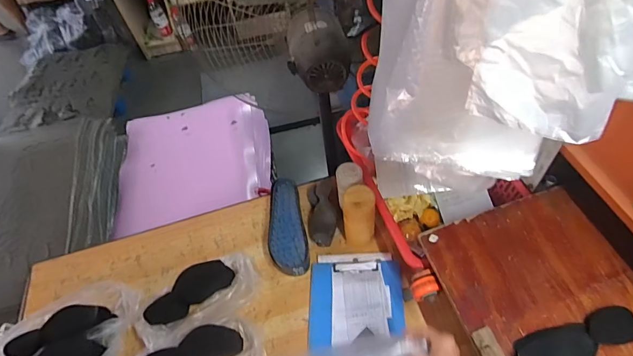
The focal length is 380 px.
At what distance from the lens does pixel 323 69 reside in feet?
2.968

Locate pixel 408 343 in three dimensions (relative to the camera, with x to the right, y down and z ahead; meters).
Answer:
(0.139, 0.248, 0.561)

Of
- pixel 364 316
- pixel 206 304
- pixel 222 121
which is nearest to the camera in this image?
pixel 364 316

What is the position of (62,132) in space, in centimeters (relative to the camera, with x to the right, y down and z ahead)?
(-117.5, -21.1, 183.5)

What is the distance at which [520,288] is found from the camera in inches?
27.36

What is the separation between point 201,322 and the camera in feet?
2.851

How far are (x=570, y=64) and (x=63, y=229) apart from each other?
172.8cm

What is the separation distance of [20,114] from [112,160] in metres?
0.975

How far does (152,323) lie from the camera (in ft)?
2.951

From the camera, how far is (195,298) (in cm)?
95.1

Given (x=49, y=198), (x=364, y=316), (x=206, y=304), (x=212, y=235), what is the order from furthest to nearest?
(x=49, y=198) > (x=212, y=235) > (x=206, y=304) > (x=364, y=316)

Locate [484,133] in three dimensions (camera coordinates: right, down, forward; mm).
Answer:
(210, -56, 457)

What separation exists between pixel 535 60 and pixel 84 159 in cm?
183.0

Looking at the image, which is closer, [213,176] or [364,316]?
[364,316]

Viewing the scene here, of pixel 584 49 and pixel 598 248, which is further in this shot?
pixel 598 248

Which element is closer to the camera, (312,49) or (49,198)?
(312,49)

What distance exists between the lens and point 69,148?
1721mm

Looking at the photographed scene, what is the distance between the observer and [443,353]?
0.544 metres

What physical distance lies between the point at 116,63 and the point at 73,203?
1.346 m

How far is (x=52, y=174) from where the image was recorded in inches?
64.28

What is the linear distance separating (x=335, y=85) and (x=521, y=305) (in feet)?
2.090

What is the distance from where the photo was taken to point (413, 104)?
0.437 metres

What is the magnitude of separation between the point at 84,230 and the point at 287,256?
3.275 feet
